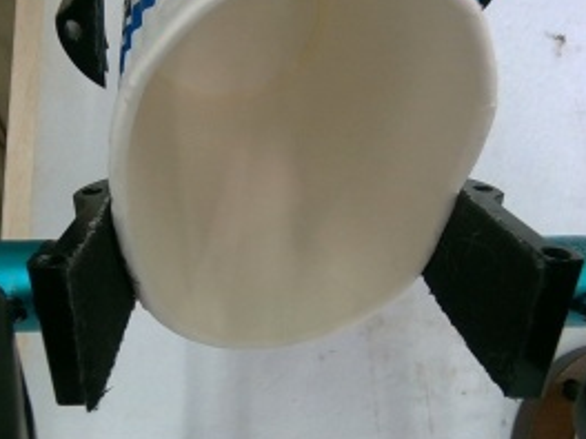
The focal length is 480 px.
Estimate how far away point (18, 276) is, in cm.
7.7
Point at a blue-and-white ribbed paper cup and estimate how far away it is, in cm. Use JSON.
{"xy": [305, 111], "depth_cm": 12.4}
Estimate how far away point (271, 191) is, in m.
0.12
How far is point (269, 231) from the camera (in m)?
0.12
